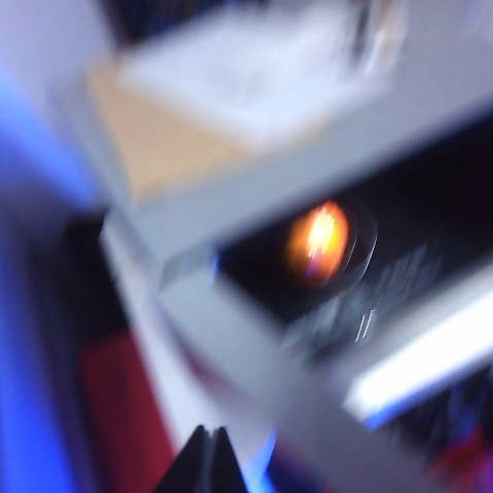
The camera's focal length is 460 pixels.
Input: What side-to-side motion aligns the claw with the blurred orange glow at [316, 241]?
[a] left 7 cm [b] right 7 cm
Output: b
Input: Say the depth of the blurred orange glow at [316, 241].
[a] 32 cm [b] 21 cm [c] 48 cm
Output: c
